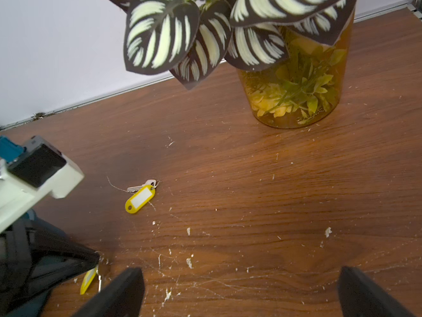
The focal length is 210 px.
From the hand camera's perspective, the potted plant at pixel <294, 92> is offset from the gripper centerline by 1.4 inches up.
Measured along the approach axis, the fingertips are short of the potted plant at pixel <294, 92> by 8.5 inches.
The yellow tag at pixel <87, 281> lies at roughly 10.7 inches from the camera.
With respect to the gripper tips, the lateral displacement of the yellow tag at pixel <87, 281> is 7.5 inches left.
